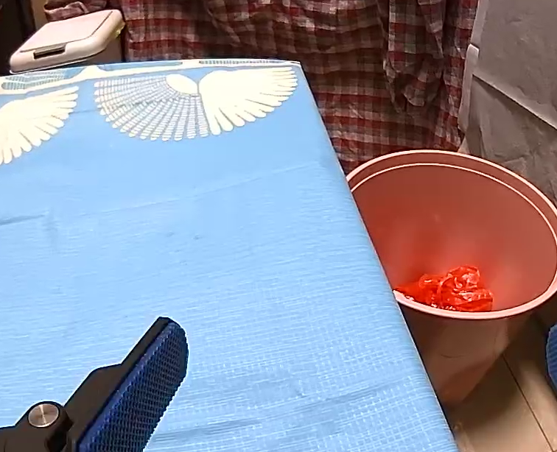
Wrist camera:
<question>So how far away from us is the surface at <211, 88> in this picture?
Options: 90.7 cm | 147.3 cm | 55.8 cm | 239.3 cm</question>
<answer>55.8 cm</answer>
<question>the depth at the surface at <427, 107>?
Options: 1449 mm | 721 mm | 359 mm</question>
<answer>721 mm</answer>
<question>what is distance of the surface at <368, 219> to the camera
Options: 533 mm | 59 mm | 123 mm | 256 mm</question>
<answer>533 mm</answer>
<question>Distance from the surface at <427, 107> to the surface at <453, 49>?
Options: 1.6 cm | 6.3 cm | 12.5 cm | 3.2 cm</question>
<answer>12.5 cm</answer>
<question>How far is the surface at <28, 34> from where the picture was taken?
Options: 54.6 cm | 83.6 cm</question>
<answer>83.6 cm</answer>
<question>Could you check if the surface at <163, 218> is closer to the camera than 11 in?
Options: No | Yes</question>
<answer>No</answer>
